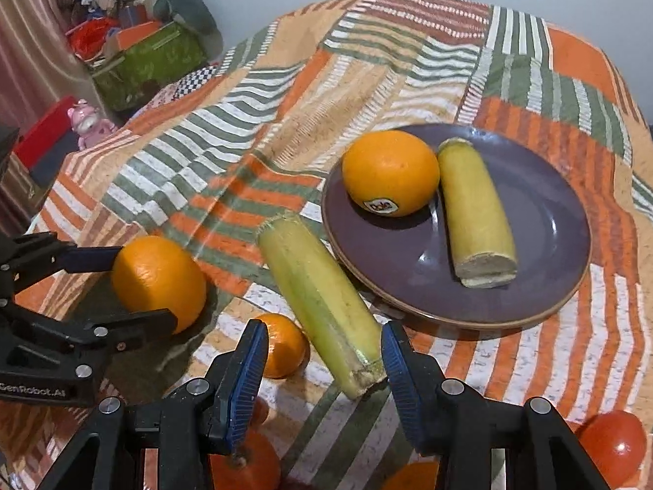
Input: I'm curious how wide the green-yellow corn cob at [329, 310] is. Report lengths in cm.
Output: 3.3 cm
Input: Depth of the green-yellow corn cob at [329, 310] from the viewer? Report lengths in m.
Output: 0.144 m
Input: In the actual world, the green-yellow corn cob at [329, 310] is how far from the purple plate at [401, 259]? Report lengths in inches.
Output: 2.3 in
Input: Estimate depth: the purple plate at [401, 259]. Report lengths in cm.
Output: 17.6 cm
